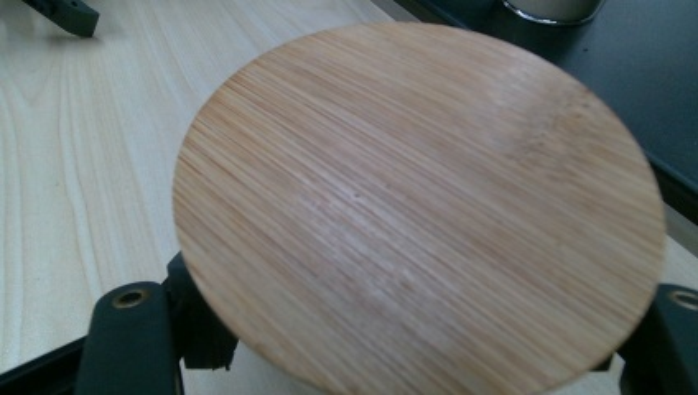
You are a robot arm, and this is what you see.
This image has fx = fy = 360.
Which is closer to where the photo was taken from, the spot at pixel (188, 120) or the spot at pixel (476, 27)?
1) the spot at pixel (188, 120) 2) the spot at pixel (476, 27)
=> 1
Which is closer to where the photo was taken from, the spot at pixel (647, 61) or the spot at pixel (73, 323)?
1) the spot at pixel (73, 323) 2) the spot at pixel (647, 61)
=> 1
Which is closer to where the photo was taken from, the spot at pixel (665, 277) or the spot at pixel (111, 152)?
1) the spot at pixel (665, 277) 2) the spot at pixel (111, 152)
=> 1
